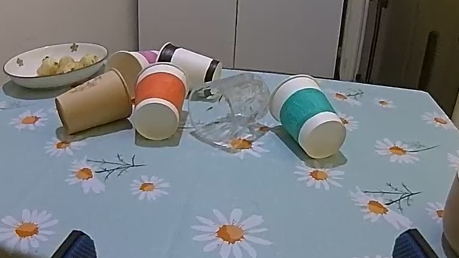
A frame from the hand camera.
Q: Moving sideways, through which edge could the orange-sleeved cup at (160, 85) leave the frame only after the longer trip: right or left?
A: right
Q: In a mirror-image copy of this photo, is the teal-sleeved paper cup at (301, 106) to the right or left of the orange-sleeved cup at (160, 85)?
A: left
